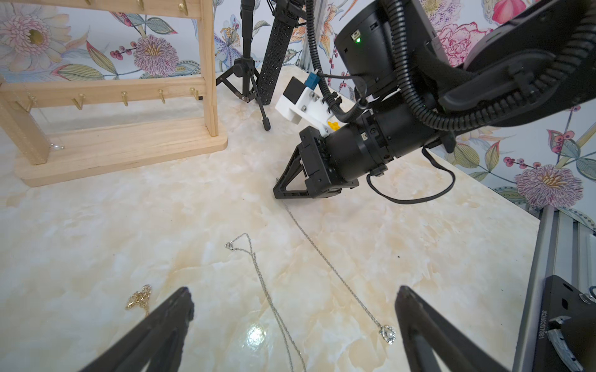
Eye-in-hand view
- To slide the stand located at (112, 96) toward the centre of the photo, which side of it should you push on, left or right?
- Left.
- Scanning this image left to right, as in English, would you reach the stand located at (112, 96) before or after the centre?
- Before.
